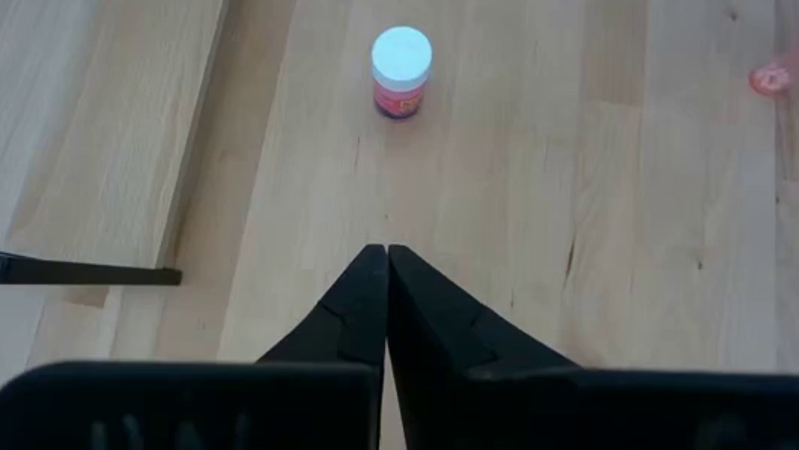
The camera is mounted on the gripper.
If each half of the frame held a separate inventory, which half's inventory, right or left, would be missing the small bottle at pixel (793,65)?
(A) left
(B) right
(A)

Looking at this photo directly, which side of the picture is the small bottle at pixel (793,65) on, left or right?
(A) right
(B) left
(A)

